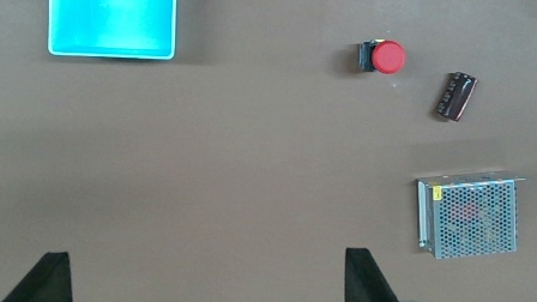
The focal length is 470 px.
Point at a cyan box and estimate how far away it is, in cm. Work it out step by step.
Location: (114, 10)
Edge pixels: (49, 7), (176, 12)
Size in pixels = √((176 − 49)² + (12 − 7)²) = 127 px
True size ≈ 15.3 cm
Depth = focal length × true size ÷ size in pixels = 470 × 15.3 ÷ 127 = 56.6 cm
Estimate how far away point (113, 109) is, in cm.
60.7
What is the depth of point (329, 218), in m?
0.630
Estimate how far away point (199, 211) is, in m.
0.622
